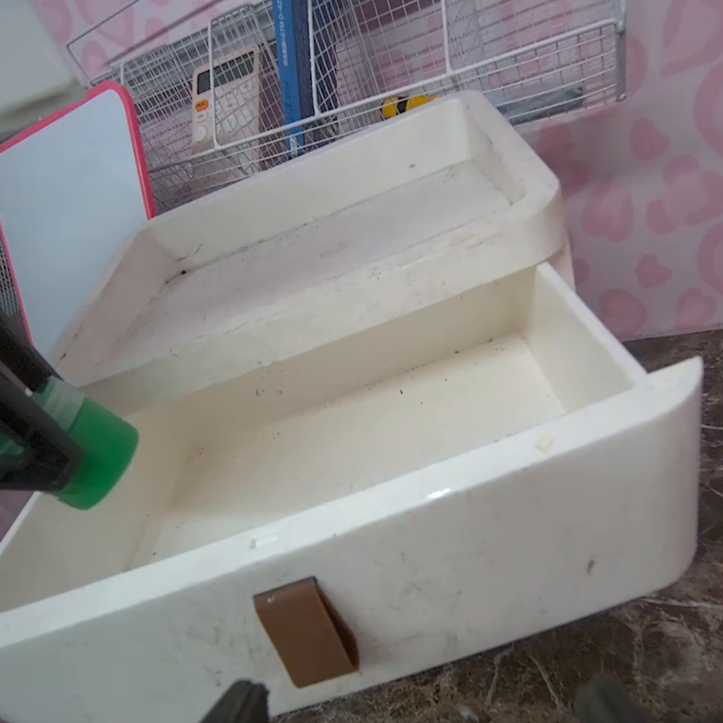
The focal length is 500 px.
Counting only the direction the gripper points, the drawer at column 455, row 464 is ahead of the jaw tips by 6 cm.
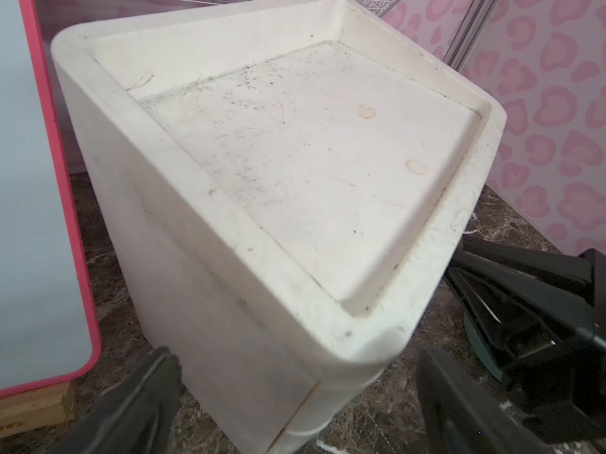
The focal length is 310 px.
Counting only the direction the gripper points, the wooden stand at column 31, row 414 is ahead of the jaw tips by 6 cm.
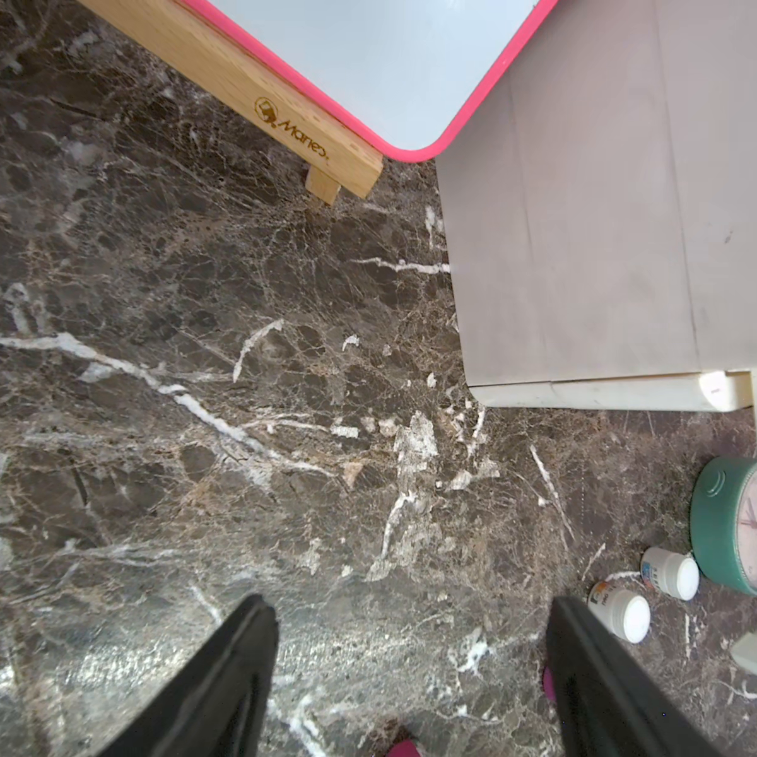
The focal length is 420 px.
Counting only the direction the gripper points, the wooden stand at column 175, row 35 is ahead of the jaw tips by 15 cm.
